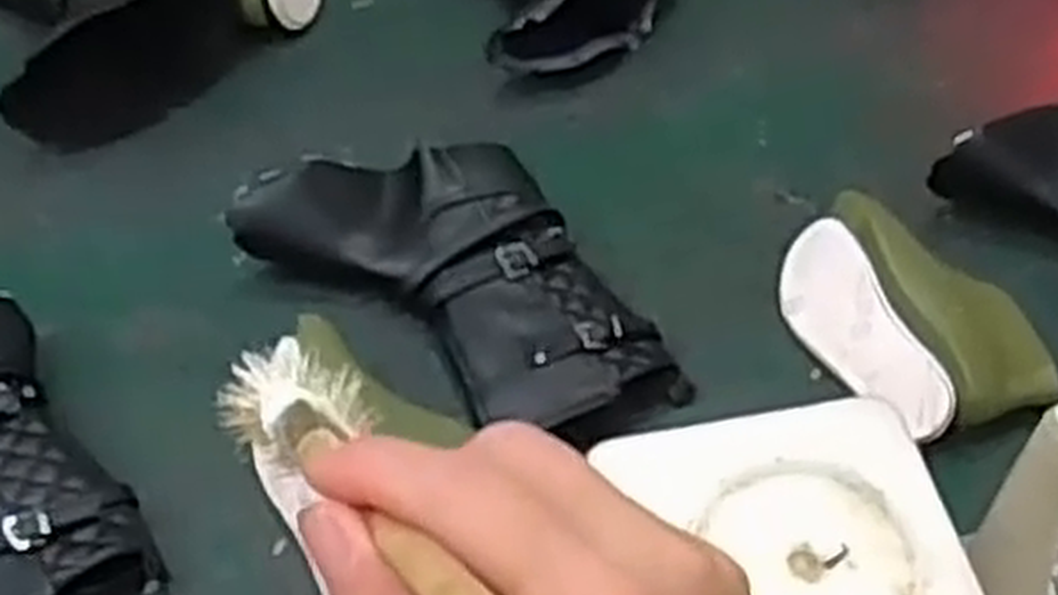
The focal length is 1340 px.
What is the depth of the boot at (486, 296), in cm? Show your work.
Endpoints: (313, 158), (659, 414)
True size ≈ 26.7 cm
Size in pixels = √((659 - 313)² + (414 - 158)²) = 430 px
Distance = focal length · true size / size in pixels = 1340 · 26.7 / 430 = 83.2 cm
